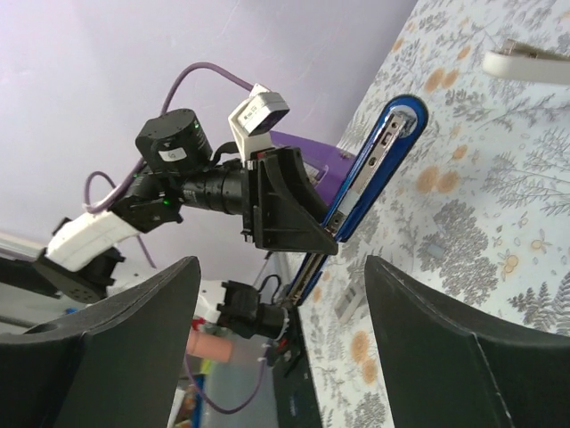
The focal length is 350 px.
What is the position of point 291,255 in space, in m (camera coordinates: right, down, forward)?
(0.015, 0.088, 0.820)

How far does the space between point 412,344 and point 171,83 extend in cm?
79.1

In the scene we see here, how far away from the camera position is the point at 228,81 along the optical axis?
0.777m

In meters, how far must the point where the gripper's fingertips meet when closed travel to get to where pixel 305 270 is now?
0.261

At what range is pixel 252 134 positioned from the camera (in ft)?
1.171

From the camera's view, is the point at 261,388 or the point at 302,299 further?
the point at 261,388

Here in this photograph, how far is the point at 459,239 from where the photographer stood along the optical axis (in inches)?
14.75

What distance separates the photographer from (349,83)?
0.798 meters

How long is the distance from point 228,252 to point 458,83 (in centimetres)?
68.9

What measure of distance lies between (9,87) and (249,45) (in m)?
0.512

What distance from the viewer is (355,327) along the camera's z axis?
19.14 inches

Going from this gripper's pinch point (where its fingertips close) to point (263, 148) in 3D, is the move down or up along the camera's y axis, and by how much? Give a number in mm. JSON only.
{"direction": "up", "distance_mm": 94}

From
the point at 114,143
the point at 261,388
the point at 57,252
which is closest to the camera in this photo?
the point at 57,252

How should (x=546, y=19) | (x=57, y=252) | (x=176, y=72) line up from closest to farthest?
(x=546, y=19), (x=57, y=252), (x=176, y=72)

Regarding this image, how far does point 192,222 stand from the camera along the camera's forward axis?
0.915 meters

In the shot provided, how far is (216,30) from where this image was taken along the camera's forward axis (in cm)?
72.3

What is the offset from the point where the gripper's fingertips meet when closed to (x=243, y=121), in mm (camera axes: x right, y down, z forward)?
(-40, -115, 200)

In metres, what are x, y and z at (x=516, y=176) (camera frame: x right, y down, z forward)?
(0.225, -0.040, 0.337)

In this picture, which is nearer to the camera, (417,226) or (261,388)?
(417,226)

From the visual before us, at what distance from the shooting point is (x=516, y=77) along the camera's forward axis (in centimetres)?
26.0

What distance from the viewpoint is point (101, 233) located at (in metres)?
0.482

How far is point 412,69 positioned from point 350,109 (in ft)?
0.730

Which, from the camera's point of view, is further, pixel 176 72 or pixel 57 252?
pixel 176 72

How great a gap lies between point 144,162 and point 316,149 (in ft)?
1.015

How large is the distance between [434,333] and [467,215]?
0.338m

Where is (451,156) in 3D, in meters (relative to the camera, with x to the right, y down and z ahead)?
(0.208, -0.077, 0.436)

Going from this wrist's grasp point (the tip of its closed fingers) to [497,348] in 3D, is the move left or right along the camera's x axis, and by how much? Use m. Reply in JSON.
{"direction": "right", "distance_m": 0.036}
